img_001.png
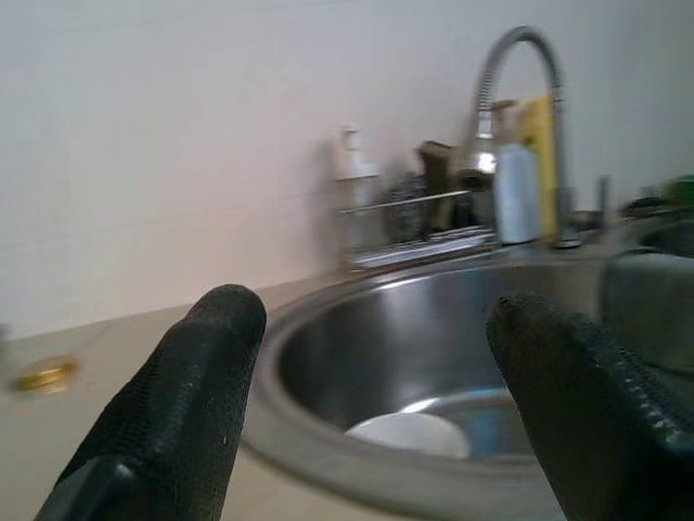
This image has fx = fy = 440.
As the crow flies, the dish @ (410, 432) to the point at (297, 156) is 0.364 m.
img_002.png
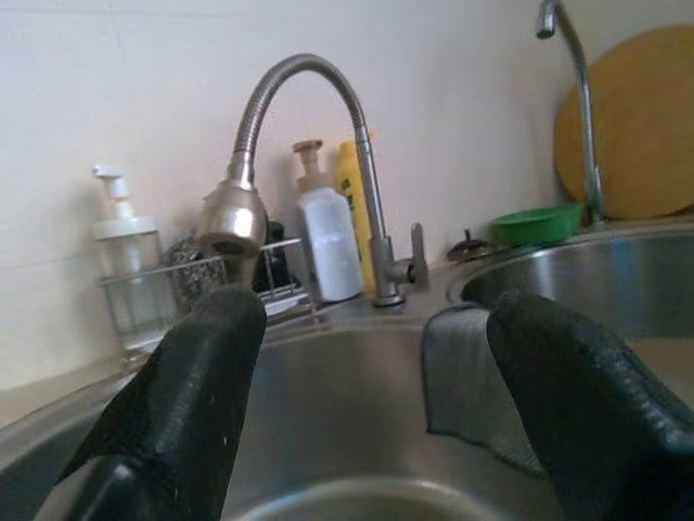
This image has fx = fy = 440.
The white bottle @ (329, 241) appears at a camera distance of 0.517 m.
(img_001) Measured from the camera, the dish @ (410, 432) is 0.453 m away.
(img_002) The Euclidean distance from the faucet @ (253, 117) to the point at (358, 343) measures 0.239 m.
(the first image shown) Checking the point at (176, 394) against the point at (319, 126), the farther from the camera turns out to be the point at (319, 126).
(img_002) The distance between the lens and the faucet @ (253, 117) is 0.317 m.
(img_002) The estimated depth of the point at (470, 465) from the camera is 0.395 m.
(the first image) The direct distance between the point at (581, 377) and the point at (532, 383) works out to 0.016 m.
